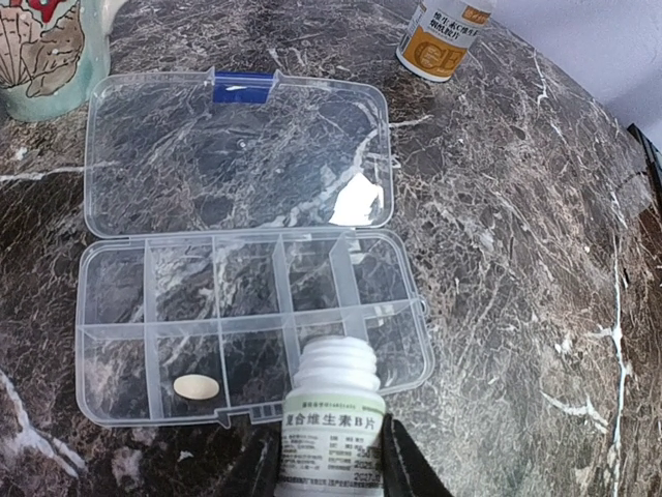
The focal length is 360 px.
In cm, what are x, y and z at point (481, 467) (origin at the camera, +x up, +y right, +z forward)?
(-9.6, 7.1, 12.7)

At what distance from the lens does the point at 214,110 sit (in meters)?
0.178

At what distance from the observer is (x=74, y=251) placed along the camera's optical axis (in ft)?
0.411

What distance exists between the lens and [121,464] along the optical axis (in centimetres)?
9.6

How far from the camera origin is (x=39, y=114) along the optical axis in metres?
0.141

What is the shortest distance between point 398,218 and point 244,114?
0.327 feet

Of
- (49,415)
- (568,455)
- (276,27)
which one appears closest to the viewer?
(49,415)

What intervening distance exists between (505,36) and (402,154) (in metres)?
0.358

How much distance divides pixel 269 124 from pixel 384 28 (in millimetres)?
182

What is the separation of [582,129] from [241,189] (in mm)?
381

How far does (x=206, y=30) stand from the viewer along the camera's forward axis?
0.699ft

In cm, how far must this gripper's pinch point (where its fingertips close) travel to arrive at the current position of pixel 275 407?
3.3

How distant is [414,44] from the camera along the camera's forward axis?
22.9cm

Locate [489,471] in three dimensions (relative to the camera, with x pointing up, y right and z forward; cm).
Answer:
(-10.0, 7.6, 12.6)

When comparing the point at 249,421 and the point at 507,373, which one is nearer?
the point at 249,421

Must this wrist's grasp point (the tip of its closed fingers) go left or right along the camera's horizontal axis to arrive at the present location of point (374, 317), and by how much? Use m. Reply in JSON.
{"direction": "right", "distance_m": 0.020}

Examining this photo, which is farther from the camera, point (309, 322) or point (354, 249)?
point (354, 249)

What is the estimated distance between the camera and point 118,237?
0.133m

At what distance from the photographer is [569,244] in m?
0.208

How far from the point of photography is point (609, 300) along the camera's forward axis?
0.197 metres

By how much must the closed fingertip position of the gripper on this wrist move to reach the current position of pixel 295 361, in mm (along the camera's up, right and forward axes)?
(13, -12, 33)

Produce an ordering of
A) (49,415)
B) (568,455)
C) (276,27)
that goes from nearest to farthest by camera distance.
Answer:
(49,415)
(568,455)
(276,27)

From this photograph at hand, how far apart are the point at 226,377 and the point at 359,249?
0.080 metres

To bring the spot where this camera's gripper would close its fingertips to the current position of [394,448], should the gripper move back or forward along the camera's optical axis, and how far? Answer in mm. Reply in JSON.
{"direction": "back", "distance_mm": 17}

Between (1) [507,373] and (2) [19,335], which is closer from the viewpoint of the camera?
(2) [19,335]

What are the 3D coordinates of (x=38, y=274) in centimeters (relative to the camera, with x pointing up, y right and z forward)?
(-1.0, -11.9, 11.6)

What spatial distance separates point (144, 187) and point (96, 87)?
0.270 ft
